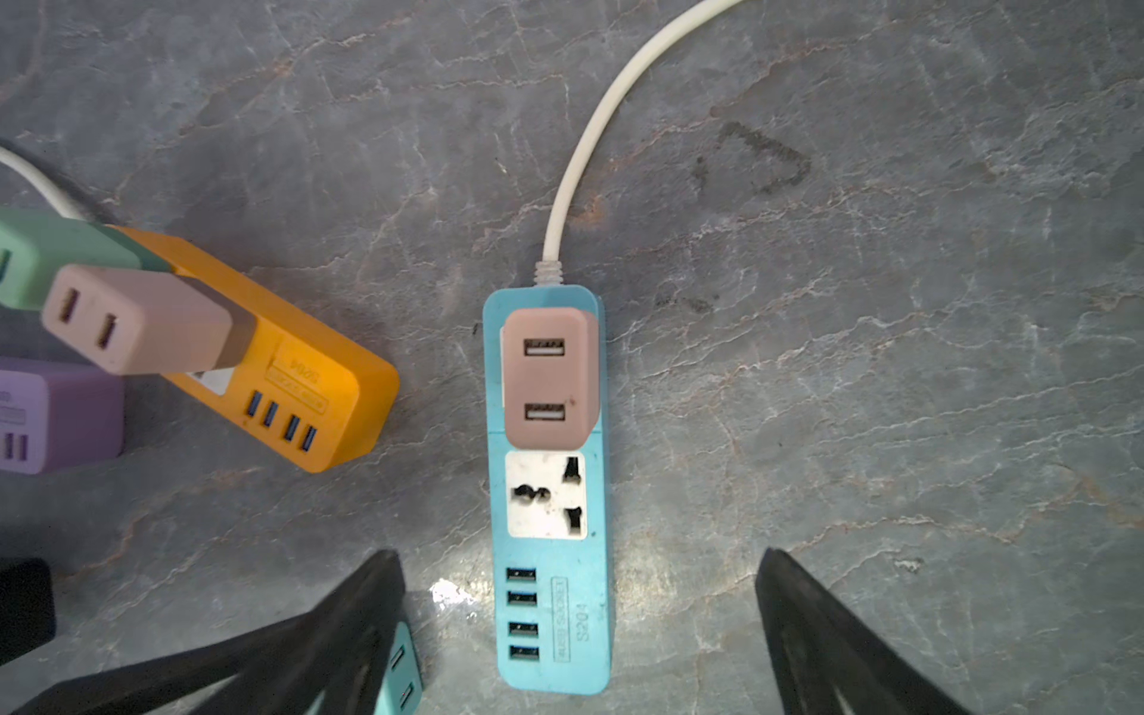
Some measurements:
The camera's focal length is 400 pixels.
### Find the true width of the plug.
2.9 cm

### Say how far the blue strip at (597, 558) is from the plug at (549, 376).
8.6 cm

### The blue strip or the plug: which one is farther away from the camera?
the blue strip

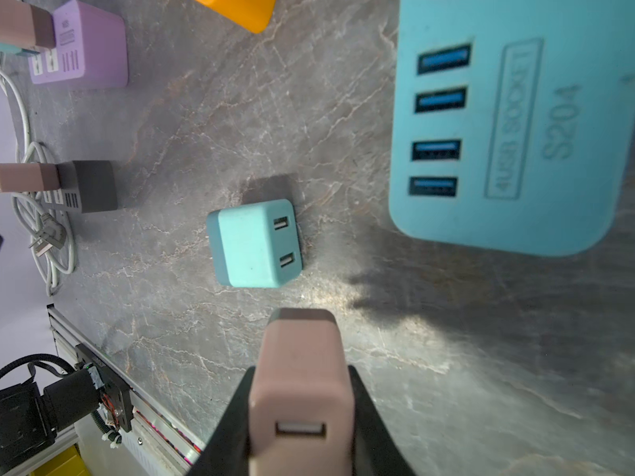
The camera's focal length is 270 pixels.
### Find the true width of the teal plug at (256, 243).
4.9 cm

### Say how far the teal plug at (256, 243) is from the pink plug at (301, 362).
6.7 cm

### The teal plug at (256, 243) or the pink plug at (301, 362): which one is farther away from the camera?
the teal plug

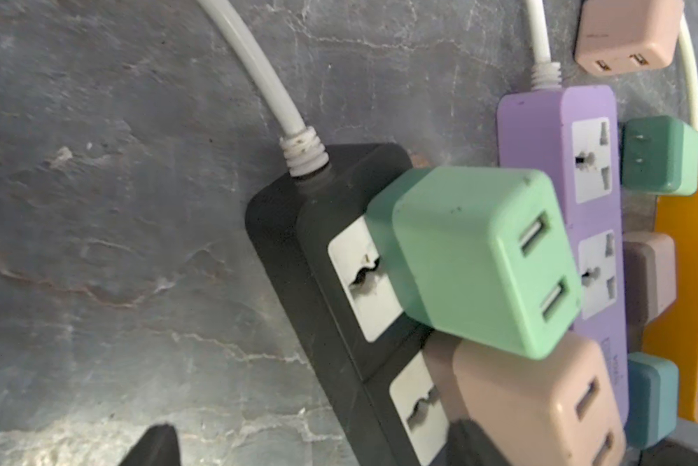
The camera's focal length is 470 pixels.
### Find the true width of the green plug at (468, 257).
4.9 cm

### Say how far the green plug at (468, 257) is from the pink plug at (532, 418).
4.9 cm

